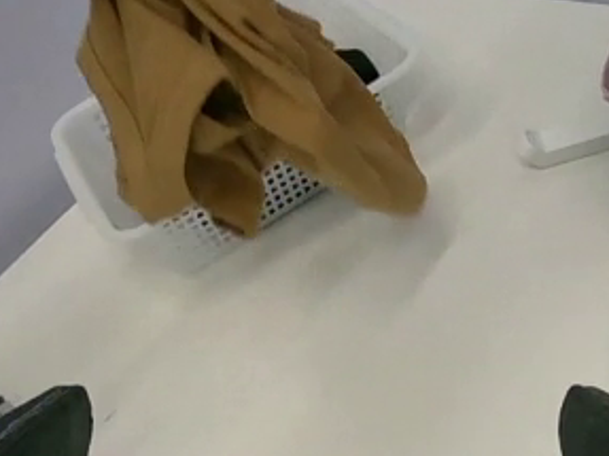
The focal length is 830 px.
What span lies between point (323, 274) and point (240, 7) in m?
0.30

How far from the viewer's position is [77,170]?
0.84 metres

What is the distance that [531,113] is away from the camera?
32.73 inches

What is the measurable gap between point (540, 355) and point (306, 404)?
0.629ft

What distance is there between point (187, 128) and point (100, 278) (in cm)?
39.8

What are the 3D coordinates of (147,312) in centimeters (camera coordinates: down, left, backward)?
(8.4, 15.4, -82.0)

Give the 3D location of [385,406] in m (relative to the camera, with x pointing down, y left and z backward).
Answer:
(0.141, -0.064, -0.649)

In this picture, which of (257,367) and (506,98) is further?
(506,98)

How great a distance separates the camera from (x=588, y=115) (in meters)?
0.80

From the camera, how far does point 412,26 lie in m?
1.02

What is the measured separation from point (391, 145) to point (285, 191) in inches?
7.03

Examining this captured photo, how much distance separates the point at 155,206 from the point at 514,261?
31.8 cm

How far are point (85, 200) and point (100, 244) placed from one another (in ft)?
0.41

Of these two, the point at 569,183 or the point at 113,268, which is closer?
the point at 569,183

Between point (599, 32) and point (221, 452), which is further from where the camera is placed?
point (599, 32)

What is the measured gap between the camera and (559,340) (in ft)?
2.09

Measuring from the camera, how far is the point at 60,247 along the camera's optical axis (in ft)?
3.10

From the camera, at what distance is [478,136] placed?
2.742 feet

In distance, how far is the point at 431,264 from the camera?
2.423ft

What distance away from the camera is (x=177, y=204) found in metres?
0.56

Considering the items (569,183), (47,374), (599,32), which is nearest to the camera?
(569,183)

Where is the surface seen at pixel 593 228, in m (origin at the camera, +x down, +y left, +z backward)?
(0.000, -0.247, -0.704)

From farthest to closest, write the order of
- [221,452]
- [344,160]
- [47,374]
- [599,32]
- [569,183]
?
[599,32] > [47,374] > [569,183] > [221,452] > [344,160]
